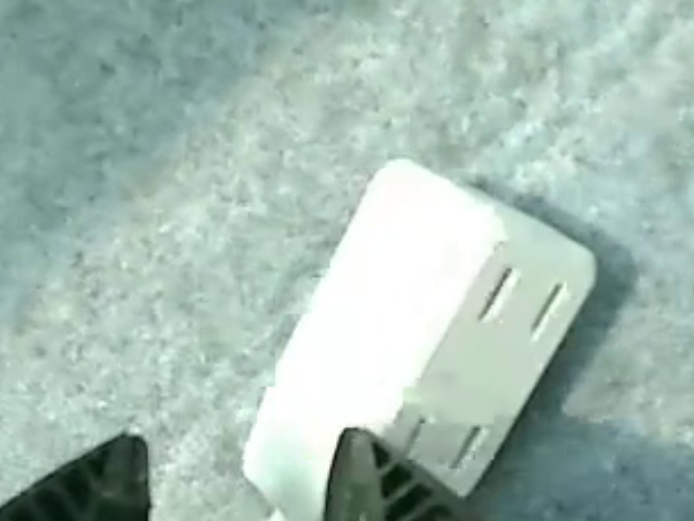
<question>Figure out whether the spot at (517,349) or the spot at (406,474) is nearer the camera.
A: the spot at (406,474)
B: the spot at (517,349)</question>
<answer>A: the spot at (406,474)</answer>
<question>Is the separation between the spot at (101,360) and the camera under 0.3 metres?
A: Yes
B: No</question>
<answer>A: Yes</answer>
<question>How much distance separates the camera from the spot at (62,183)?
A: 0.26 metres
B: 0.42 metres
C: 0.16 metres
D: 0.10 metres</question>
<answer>C: 0.16 metres</answer>
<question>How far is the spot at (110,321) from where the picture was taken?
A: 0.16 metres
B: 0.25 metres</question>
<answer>A: 0.16 metres</answer>
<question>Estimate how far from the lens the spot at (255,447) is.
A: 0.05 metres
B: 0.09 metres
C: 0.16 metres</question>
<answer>C: 0.16 metres</answer>
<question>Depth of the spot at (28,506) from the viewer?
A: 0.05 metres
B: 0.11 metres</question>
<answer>B: 0.11 metres</answer>
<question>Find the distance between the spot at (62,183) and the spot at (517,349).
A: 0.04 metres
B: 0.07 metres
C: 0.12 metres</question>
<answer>B: 0.07 metres</answer>
